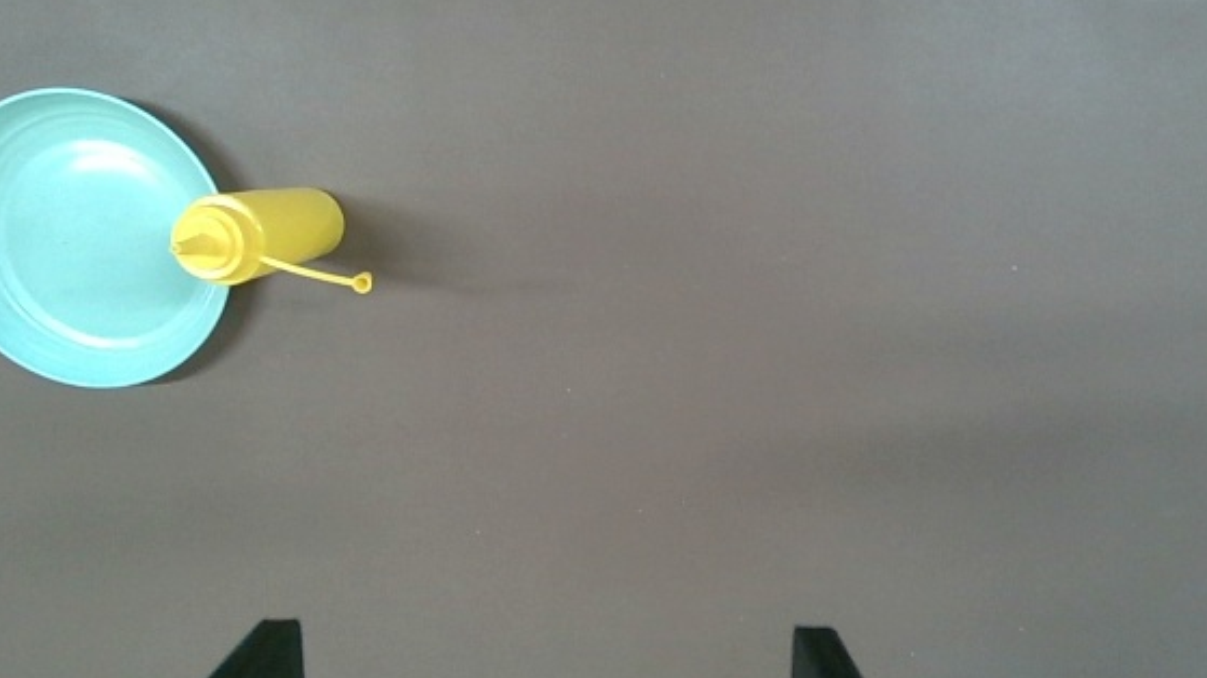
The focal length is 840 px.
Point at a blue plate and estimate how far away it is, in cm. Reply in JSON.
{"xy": [65, 186], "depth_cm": 56.1}
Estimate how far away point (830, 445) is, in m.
0.607
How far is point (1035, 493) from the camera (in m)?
0.615
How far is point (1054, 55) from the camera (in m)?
0.548
